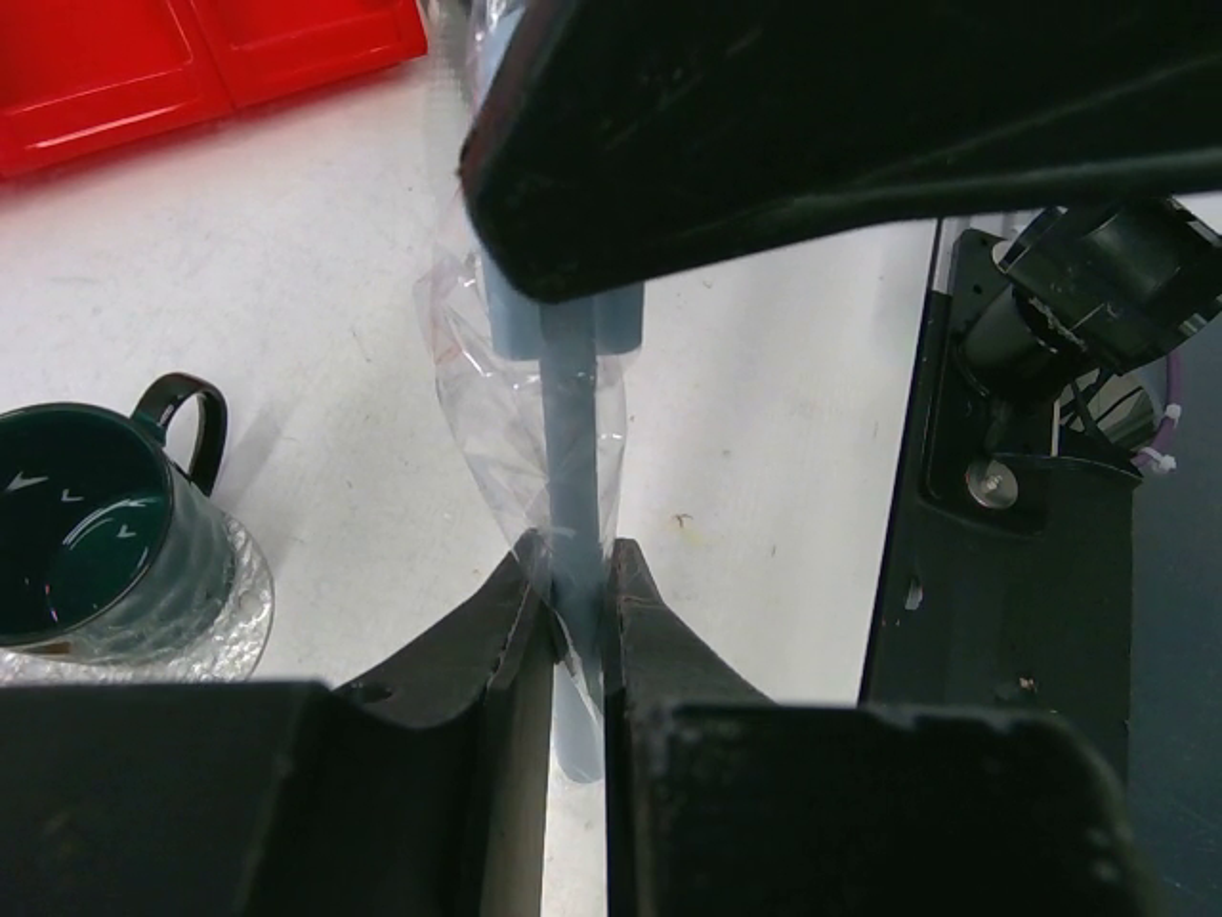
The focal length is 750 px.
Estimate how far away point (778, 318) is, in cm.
44.2
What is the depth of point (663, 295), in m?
0.44
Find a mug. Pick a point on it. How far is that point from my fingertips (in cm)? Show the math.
Where the fingertips would meet: pixel (581, 553), depth: about 14.9 cm
Mug: pixel (117, 553), depth: about 33.2 cm
Ahead = object depth - fingertip depth = 33.2 - 14.9 = 18.3 cm
Right of the fingertips: about -21.4 cm
Down from the fingertips: about 2.1 cm
Straight-line distance = sqrt(ahead^2 + right^2 + down^2) = sqrt(18.3^2 + (-21.4)^2 + 2.1^2) = 28.2 cm
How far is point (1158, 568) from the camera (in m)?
0.41
